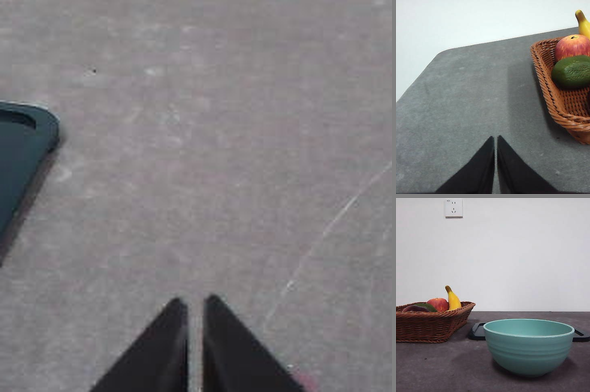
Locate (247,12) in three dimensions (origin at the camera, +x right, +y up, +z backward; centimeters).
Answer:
(4.5, 15.8, -57.4)

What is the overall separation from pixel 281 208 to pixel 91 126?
0.13 meters

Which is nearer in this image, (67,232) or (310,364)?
(310,364)

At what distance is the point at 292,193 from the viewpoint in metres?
0.36

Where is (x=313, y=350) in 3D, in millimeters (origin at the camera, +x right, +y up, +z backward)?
(47, -62, -276)

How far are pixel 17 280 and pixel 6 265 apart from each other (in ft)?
0.04

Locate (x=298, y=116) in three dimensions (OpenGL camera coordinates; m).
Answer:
(0.067, 0.052, -0.435)

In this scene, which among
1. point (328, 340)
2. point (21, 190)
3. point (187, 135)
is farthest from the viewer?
point (187, 135)

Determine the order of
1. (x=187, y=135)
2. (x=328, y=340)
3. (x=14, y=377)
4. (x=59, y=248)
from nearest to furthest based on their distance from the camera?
(x=14, y=377) → (x=328, y=340) → (x=59, y=248) → (x=187, y=135)

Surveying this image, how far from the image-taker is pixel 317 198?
1.188ft

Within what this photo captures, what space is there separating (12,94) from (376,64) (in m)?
0.27

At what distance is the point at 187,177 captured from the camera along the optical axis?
365mm

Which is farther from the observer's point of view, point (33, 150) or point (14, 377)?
point (33, 150)

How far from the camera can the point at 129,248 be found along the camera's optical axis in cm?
31.4

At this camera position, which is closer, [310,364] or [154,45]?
[310,364]

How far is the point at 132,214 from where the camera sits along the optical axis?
1.099ft

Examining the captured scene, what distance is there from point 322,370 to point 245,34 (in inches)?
12.99

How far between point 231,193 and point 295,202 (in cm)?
3.4

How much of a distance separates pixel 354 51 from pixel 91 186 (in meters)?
0.28

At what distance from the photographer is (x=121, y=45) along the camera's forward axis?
0.49m

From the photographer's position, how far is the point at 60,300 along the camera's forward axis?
0.932ft

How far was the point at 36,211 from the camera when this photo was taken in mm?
329

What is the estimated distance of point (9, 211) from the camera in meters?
0.32
